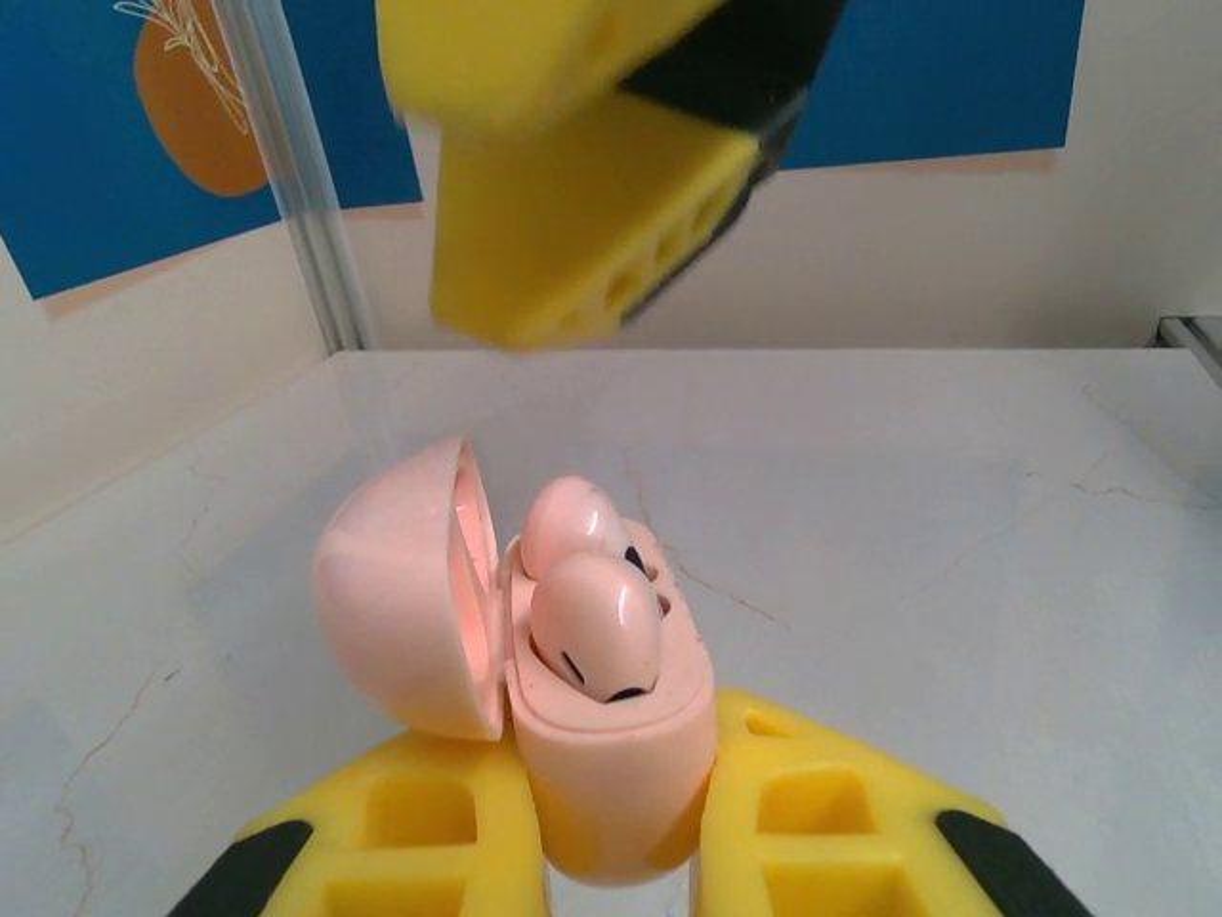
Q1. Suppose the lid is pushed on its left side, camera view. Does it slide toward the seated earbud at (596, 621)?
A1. yes

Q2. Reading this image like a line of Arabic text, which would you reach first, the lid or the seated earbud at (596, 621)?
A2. the seated earbud

